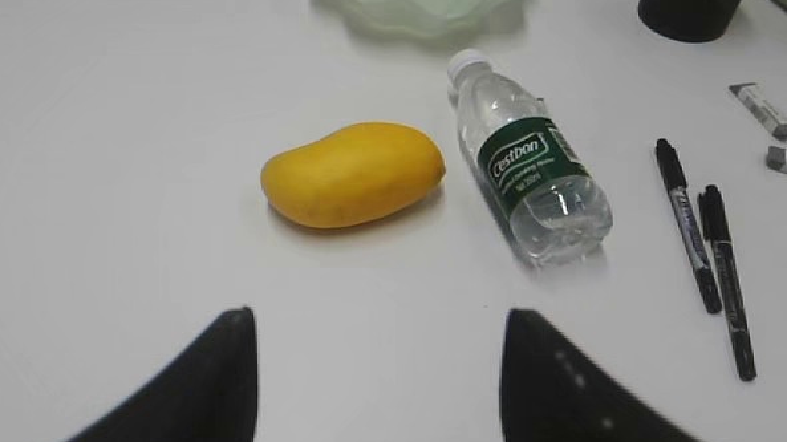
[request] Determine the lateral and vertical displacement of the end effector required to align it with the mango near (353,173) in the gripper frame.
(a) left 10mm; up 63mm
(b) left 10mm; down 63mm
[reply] b
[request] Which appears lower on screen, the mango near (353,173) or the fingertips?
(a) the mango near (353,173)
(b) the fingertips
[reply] b
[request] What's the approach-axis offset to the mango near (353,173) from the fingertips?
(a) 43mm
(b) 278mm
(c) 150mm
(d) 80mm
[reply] b
